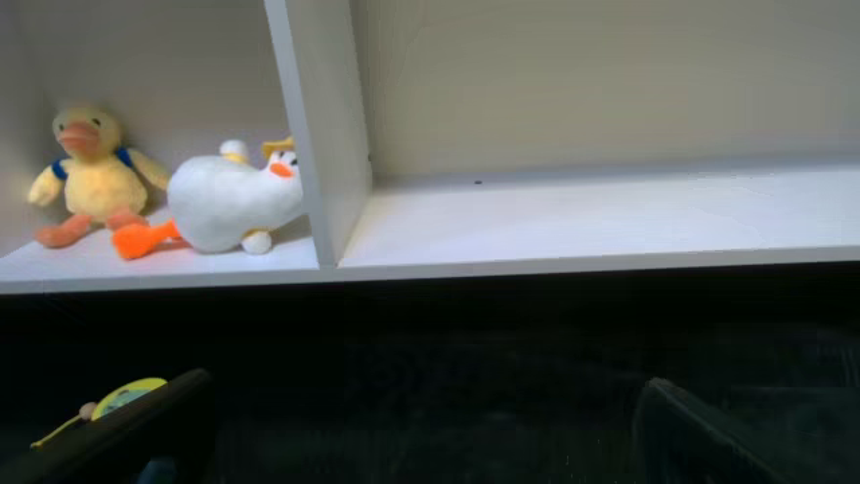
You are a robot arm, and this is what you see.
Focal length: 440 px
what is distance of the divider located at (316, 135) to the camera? 297 mm
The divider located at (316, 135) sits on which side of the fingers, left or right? left
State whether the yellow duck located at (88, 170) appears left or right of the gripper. left
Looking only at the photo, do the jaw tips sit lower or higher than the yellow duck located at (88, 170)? lower
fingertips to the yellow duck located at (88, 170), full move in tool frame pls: left: 320 mm / down: 56 mm / forward: 310 mm
